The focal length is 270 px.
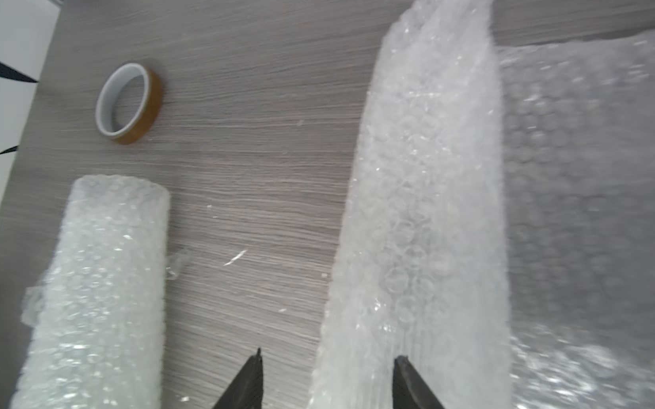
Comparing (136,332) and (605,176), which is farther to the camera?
(136,332)

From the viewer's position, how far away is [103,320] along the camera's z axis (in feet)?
0.609

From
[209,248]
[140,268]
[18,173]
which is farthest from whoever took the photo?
[18,173]

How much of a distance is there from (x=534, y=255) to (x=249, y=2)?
0.342 m

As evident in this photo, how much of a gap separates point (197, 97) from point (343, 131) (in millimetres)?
178

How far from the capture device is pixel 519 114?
0.552 ft

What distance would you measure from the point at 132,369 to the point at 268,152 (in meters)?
0.184

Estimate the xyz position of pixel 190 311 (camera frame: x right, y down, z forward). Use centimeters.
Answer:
(-12.2, 9.0, 23.8)

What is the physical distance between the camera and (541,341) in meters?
0.141

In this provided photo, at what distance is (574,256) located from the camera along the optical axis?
0.472ft

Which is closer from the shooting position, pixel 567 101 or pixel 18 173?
pixel 567 101

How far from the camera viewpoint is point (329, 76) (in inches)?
9.34

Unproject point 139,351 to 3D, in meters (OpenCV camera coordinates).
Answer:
(-0.136, 0.100, 0.193)

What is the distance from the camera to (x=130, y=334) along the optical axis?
191mm

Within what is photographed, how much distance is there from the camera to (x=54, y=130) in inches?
15.58

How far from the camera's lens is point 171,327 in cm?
24.2

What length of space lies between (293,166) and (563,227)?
0.620ft
